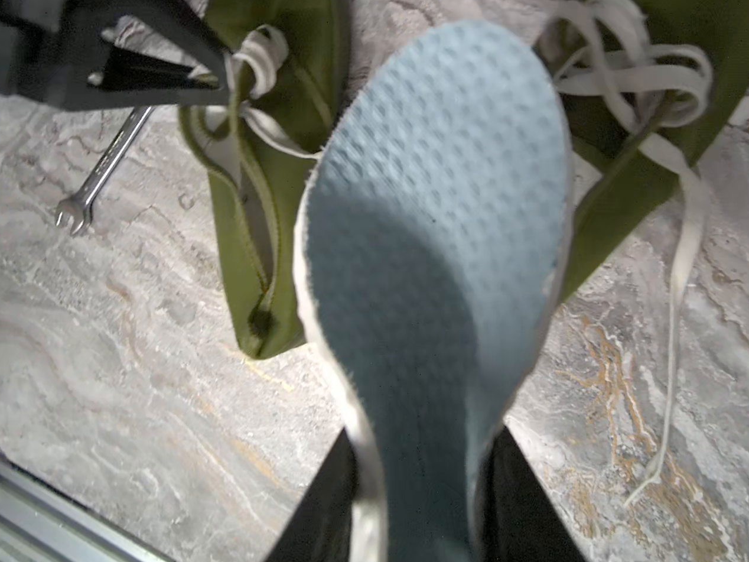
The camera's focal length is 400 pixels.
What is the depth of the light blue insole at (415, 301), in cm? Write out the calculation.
True size ~ 5.6 cm
Opposite edges: (294, 270), (545, 335)
Size in pixels = sqrt((545 - 294)**2 + (335 - 270)**2) = 259 px
Distance = focal length * true size / size in pixels = 400 * 5.6 / 259 = 8.6 cm
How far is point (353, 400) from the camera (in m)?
0.084
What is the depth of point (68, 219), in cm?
32.4
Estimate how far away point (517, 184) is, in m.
0.086
